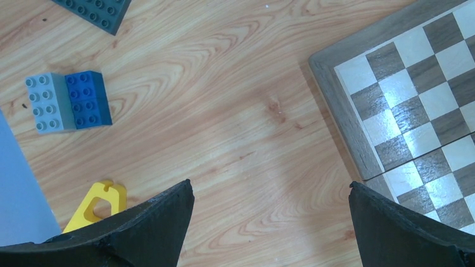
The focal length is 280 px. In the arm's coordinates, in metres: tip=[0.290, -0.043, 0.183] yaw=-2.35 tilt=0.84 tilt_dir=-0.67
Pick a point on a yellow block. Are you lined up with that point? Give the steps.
Yellow block: at (107, 191)
Spot straight below the gripper: (289, 160)
Gap right in the image: about -0.219 m
Gap up in the image: about -0.040 m
Image right, in the arm's axes = (cos(yaw), sin(yaw)) = (cos(-2.35), sin(-2.35)) = (-0.703, -0.711)
Image up, in the arm's axes = (-sin(yaw), cos(yaw)) = (0.711, -0.703)
Move = gap right * image right + gap up * image up = -0.219 * (-0.703, -0.711) + (-0.040) * (0.711, -0.703) = (0.126, 0.184) m
Target = tip + move = (0.290, -0.043) + (0.126, 0.184) = (0.416, 0.141) m
Distance to move = sqrt(0.126^2 + 0.184^2) = 0.223 m
Lined up (within 0.02 m)? 0.223 >= 0.02, so no
